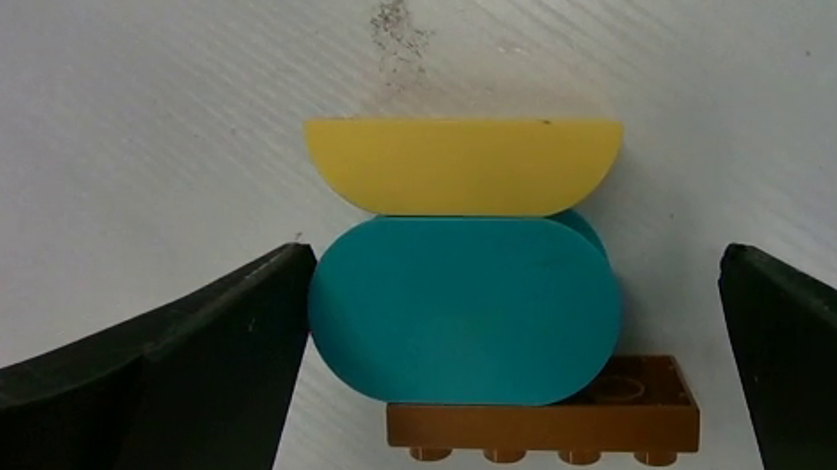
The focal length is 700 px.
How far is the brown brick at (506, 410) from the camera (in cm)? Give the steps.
Physical span: about 6.3 cm
Edge pixels: (387, 410), (698, 410)
Span in pixels = 698 - 387 = 311 px
Depth = focal length * physical span / span in pixels = 700 * 6.3 / 311 = 14.2 cm
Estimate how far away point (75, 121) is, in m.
0.17
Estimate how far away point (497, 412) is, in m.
0.14
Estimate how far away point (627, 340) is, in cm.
16.8
